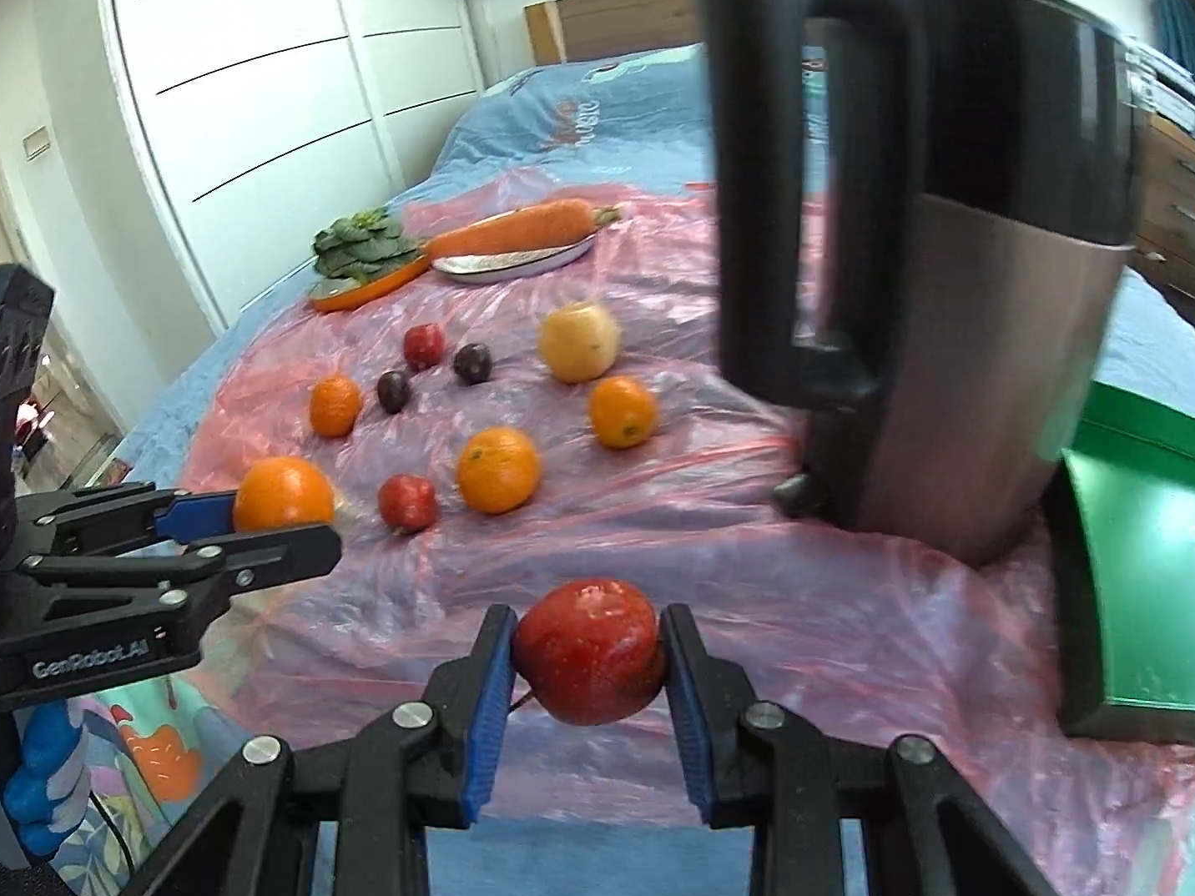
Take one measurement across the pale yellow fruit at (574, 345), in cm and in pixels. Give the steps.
Actual span: about 5.0 cm
Opposite edges: (546, 364), (613, 319)
Span in pixels = sqrt((613 - 546)^2 + (364 - 319)^2) = 81 px
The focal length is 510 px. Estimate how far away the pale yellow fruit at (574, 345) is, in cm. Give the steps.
Distance from the camera = focal length * actual span / span in pixels = 510 * 5.0 / 81 = 31.5 cm
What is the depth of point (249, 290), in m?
0.949
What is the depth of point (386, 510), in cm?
25.7
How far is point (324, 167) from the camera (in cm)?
103.1
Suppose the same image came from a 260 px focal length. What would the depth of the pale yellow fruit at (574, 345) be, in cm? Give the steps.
Distance from the camera = focal length * actual span / span in pixels = 260 * 5.0 / 81 = 16.0 cm
